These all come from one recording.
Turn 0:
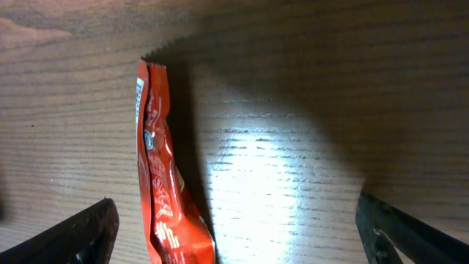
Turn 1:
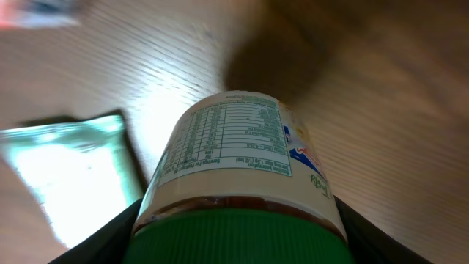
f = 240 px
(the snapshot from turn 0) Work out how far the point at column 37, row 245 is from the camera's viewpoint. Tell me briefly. Roughly 61 millimeters.
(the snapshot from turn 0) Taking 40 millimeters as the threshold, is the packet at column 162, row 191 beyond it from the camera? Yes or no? yes
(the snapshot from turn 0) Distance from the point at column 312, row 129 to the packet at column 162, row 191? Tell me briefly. Around 65 millimeters, point to point.
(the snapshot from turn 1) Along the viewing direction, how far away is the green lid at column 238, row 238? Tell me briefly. 51 millimeters.
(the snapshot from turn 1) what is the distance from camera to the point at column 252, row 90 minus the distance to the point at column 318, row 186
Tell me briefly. Roughly 81 millimeters farther from the camera.
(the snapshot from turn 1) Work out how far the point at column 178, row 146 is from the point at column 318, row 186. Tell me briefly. Around 46 millimeters, point to point.
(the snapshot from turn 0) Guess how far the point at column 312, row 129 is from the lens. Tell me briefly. Roughly 92 millimeters from the viewpoint.
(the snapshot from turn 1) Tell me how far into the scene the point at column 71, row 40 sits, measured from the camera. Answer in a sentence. The camera is 143 millimeters from the point at column 71, row 40.
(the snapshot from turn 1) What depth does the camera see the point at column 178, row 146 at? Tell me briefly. Close to 81 millimeters.
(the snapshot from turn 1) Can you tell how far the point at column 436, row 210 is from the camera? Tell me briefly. Estimated at 191 millimeters.
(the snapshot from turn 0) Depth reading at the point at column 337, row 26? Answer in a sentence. It's about 79 millimeters away.
